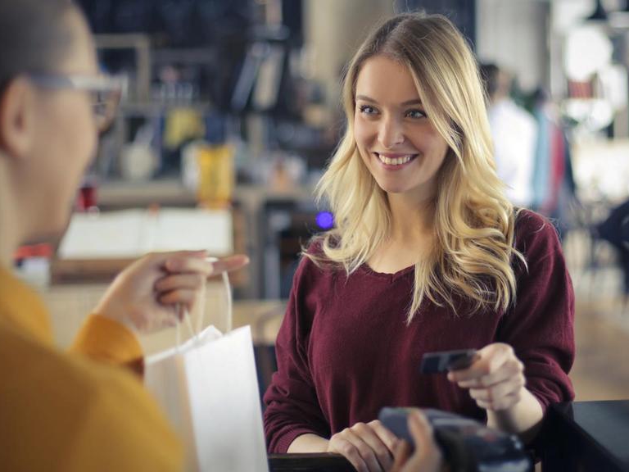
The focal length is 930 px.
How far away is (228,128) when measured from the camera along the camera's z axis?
973 centimetres

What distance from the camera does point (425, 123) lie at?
1713mm

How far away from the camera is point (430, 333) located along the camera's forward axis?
1.65m

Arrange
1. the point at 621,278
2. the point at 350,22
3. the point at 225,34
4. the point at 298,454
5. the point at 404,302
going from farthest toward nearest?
the point at 350,22 → the point at 621,278 → the point at 225,34 → the point at 404,302 → the point at 298,454

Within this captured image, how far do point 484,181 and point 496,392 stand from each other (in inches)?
25.0

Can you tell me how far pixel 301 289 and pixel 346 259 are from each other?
0.35 feet

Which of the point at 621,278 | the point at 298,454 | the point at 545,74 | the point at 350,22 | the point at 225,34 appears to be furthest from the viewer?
the point at 545,74

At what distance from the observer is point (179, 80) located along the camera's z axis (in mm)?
10792

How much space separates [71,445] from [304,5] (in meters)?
11.0

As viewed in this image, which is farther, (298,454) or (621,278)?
(621,278)

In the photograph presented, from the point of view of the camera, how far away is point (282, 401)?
1831 mm

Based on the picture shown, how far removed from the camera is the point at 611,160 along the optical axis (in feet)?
30.7

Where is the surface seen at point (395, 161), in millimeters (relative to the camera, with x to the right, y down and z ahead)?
(150, -138, 1731)

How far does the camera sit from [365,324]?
1713mm

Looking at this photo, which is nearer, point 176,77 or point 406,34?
point 406,34

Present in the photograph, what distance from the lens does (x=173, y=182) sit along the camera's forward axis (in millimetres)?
6466

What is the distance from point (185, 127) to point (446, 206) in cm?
812

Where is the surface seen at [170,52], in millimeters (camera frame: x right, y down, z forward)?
(-1645, -2097, 10756)

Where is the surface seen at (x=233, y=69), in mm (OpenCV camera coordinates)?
(-551, -1129, 6342)

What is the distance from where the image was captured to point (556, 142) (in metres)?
7.88

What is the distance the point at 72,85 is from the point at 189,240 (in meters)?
3.27

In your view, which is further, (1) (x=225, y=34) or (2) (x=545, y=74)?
(2) (x=545, y=74)

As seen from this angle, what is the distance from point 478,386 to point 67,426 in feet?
2.12
